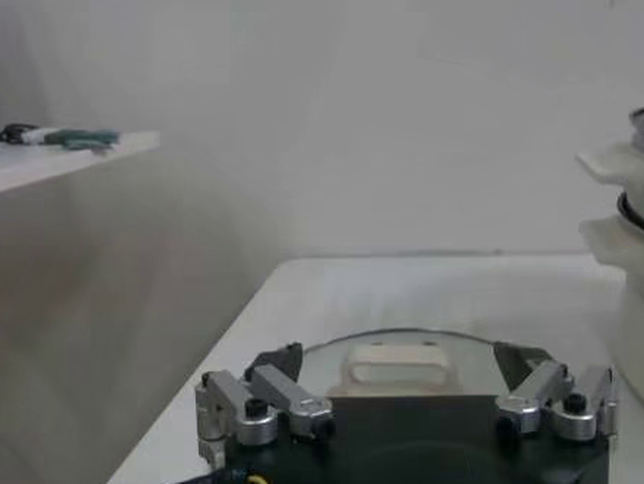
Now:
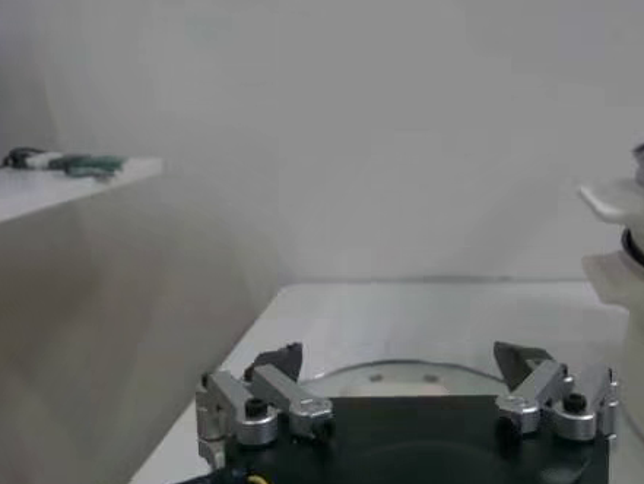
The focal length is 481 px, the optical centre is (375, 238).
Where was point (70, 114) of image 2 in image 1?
[64, 90]
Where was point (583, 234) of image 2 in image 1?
[579, 207]
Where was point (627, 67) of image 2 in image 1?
[624, 38]
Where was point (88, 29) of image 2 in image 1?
[79, 3]
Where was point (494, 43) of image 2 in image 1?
[491, 13]
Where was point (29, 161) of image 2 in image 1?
[25, 136]
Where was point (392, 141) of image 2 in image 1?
[388, 114]
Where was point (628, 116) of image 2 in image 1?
[625, 87]
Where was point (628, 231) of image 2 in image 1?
[624, 196]
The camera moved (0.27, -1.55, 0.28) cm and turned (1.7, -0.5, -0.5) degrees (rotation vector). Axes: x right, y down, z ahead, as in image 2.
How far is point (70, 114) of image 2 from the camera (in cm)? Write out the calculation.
Same point in image 1: (64, 90)
Lens distortion: small
Without the rotation = (64, 90) rotated by (-1.7, 0.5, 0.5) degrees = (74, 104)
Shift in y = 104 - 114 = -10 px
Pixels from centre = 104 - 238 = -134 px
Depth = (focal length * move down - pixels from centre * move ahead) / shift = (481 * (-1.55) - (-134) * 0.28) / (-10) = (-745.55 - (-37.52)) / (-10) = -708.03 / (-10) = 70.8 cm
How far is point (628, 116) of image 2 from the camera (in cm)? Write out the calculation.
Same point in image 1: (625, 87)
Lens distortion: small
Without the rotation = (625, 87) rotated by (-1.7, 0.5, 0.5) degrees = (629, 104)
Shift in y = 104 - 116 = -12 px
Pixels from centre = 104 - 238 = -134 px
Depth = (focal length * move down - pixels from centre * move ahead) / shift = (481 * (-1.55) - (-134) * 0.28) / (-12) = (-745.55 - (-37.52)) / (-12) = -708.03 / (-12) = 59.0 cm
